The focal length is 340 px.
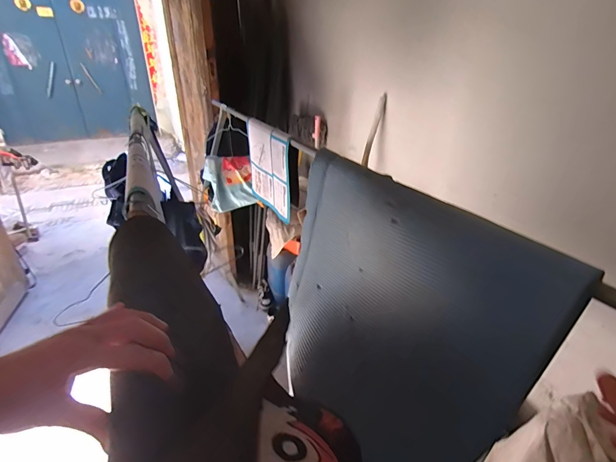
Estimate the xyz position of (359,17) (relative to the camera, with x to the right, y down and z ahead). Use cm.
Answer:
(25.2, -104.7, 167.7)

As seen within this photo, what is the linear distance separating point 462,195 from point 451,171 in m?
0.115

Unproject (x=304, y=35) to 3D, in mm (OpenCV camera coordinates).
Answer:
(-18, -1169, 2040)

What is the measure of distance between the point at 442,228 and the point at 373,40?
1395mm

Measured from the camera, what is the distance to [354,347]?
68.2 cm

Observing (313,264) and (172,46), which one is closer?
(313,264)

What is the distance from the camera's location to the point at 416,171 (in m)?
1.434

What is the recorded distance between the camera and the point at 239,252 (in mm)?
2332

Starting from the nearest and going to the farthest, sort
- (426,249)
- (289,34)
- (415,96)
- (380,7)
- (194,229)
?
(426,249) → (194,229) → (415,96) → (380,7) → (289,34)

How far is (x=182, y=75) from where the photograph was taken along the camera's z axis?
202.0 centimetres

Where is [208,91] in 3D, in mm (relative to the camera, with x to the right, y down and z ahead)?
(-540, -757, 1860)

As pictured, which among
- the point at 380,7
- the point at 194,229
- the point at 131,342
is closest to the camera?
the point at 131,342

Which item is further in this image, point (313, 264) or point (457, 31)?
point (457, 31)

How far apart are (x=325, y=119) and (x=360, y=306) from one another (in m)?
1.496

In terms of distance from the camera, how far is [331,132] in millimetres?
1959

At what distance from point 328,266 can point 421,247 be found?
27.3 cm

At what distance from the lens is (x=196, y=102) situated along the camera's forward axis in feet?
6.685

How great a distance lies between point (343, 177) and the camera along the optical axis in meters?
0.820

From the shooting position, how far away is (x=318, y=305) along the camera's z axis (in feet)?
2.751

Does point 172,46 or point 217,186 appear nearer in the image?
point 217,186

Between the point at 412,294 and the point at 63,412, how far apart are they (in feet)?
1.744

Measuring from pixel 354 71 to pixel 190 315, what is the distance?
5.149 ft

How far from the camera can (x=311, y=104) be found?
213.3 centimetres
